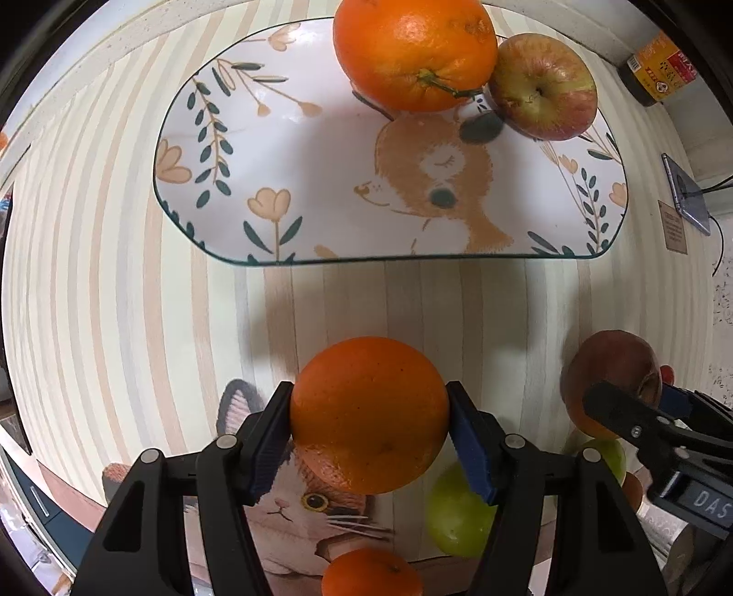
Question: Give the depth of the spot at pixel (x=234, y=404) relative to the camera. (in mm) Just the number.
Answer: 129

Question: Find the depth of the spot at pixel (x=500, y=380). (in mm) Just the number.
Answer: 134

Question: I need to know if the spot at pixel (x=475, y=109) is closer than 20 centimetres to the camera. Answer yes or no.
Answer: Yes.

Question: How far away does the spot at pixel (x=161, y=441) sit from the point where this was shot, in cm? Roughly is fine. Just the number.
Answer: 13

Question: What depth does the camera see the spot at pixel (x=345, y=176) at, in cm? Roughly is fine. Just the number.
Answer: 12

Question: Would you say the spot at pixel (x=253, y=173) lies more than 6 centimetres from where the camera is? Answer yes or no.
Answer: Yes.

